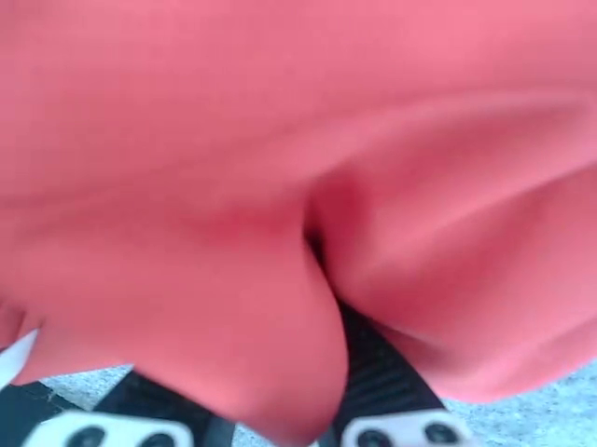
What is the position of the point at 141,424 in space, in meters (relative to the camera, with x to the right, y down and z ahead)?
(-0.029, 0.035, 0.075)

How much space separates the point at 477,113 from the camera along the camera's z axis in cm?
10.7

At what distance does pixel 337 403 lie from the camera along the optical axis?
9.1cm

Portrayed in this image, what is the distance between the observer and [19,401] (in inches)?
8.51

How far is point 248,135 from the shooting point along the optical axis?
10.9 centimetres

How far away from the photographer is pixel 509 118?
0.107 m

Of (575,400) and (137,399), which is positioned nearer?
(137,399)

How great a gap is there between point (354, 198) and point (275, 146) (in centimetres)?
2.5

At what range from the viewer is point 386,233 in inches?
4.30

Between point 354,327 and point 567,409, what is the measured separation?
0.129 metres

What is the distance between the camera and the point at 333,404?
91 mm

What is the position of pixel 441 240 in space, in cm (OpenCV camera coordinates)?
(3.6, 0.4, 11.3)

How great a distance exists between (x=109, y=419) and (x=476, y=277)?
0.093m

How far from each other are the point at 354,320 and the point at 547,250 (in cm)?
5.5

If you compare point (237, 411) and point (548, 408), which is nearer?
point (237, 411)

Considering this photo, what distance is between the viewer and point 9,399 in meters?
0.214

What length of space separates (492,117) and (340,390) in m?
0.076

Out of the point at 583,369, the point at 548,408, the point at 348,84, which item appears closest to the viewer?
the point at 348,84

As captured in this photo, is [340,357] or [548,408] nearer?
[340,357]

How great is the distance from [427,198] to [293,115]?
41mm

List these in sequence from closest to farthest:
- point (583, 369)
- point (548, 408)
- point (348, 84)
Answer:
point (348, 84) < point (583, 369) < point (548, 408)

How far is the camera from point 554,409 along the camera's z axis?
17.7cm

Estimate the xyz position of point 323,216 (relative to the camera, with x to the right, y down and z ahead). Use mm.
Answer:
(4, -2, 113)
